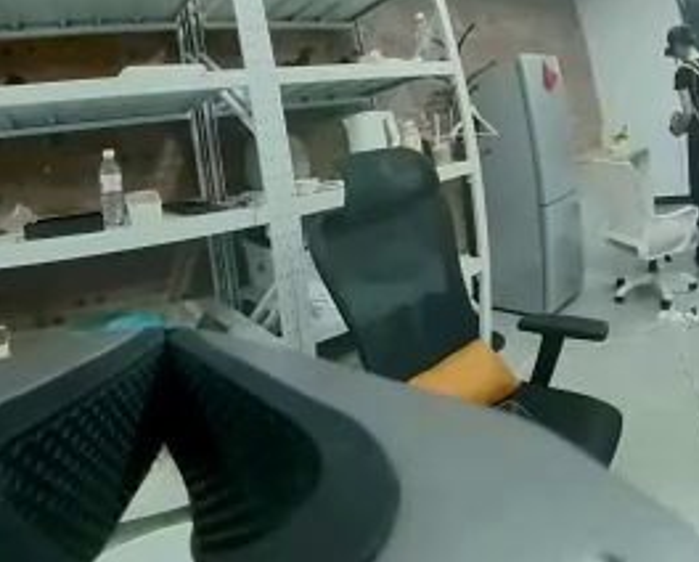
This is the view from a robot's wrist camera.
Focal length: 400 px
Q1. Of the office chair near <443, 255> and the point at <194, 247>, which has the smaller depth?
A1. the office chair near <443, 255>

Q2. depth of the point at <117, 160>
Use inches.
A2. 53.7 in

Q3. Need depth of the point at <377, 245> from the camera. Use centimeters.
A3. 106.8 cm

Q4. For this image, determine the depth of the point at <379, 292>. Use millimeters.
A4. 1057 mm

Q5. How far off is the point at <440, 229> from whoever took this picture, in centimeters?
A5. 120.6 cm

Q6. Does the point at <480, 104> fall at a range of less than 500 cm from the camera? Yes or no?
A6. yes

